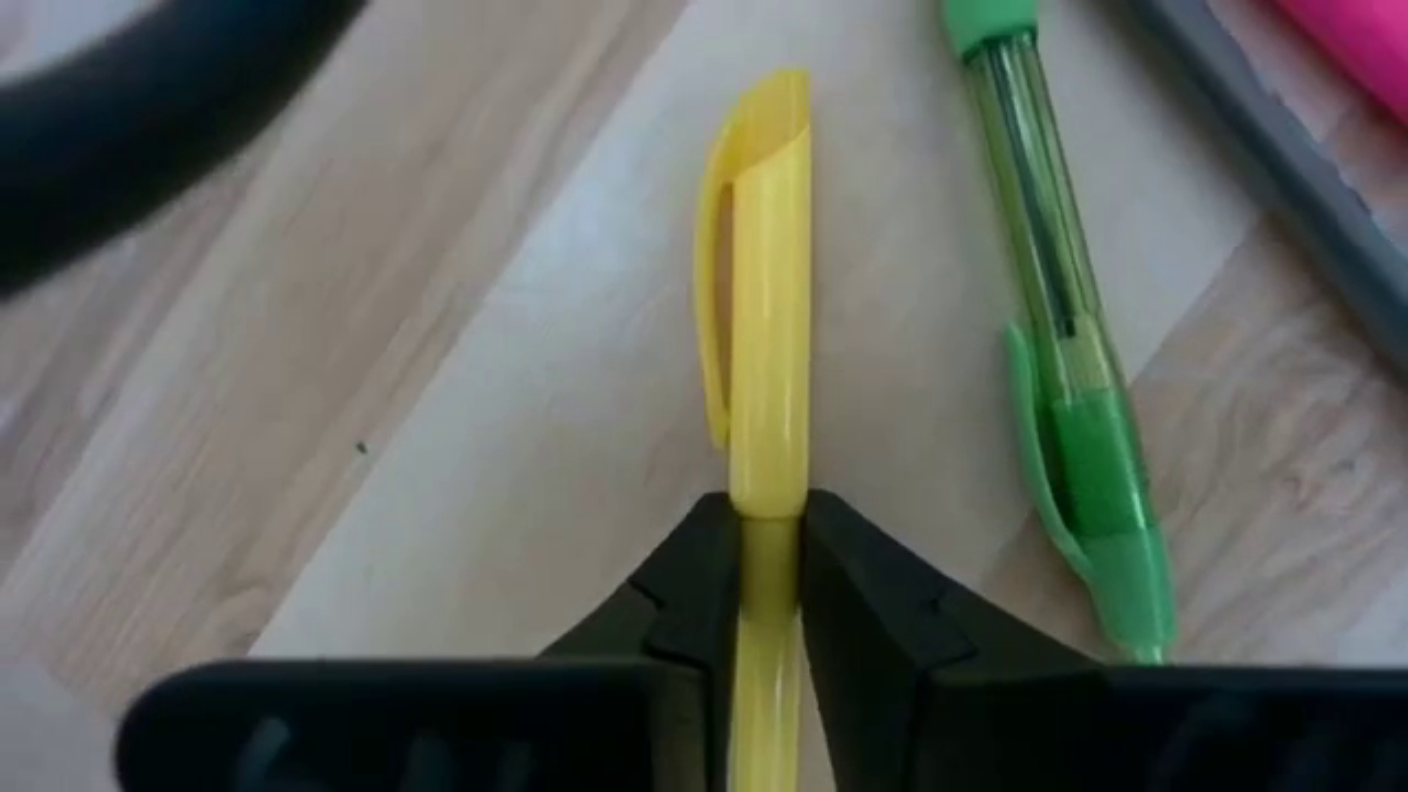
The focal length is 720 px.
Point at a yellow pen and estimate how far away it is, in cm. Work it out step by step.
Location: (760, 289)
Opposite edges: (711, 430), (808, 430)
Size in the image = 808 - 711 = 97 px
Actual size ≈ 1.4 cm
Depth = focal length · actual size / size in the image = 720 · 1.4 / 97 = 10.4 cm
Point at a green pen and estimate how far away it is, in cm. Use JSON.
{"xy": [1057, 375], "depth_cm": 9.4}
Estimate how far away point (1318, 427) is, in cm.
9.2
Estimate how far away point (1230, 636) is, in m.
0.095
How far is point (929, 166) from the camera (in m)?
0.097
